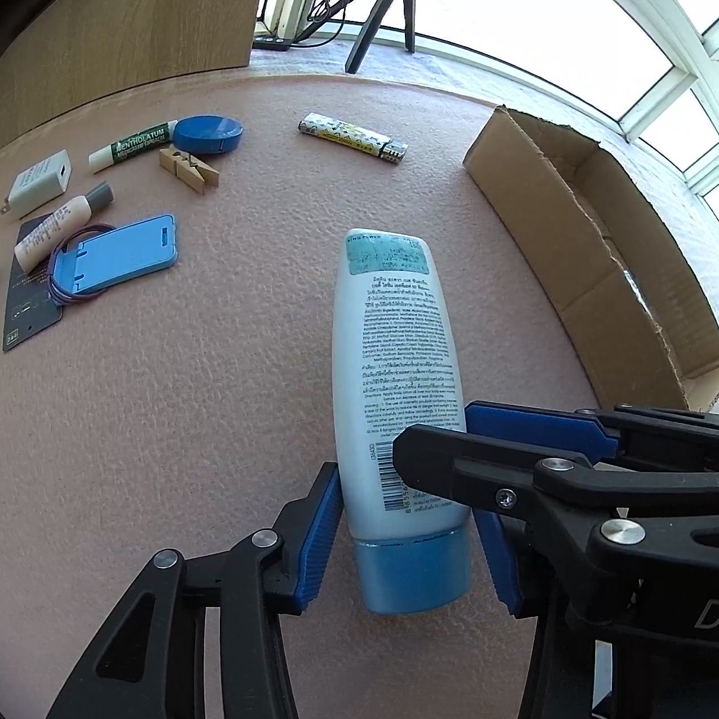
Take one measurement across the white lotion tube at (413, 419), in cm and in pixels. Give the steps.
Actual span ≈ 4.5 cm
Edge pixels: (333, 424), (465, 416)
Span in the image = √((465 - 333)² + (424 - 416)²) = 132 px
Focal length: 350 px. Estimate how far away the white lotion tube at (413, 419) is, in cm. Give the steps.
Depth = focal length × actual span / span in the image = 350 × 4.5 / 132 = 11.9 cm
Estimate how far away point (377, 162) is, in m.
0.240
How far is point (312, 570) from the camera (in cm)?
7.4
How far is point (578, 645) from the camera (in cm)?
4.6
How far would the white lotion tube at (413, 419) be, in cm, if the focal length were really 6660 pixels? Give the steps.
Depth = focal length × actual span / span in the image = 6660 × 4.5 / 132 = 227.0 cm
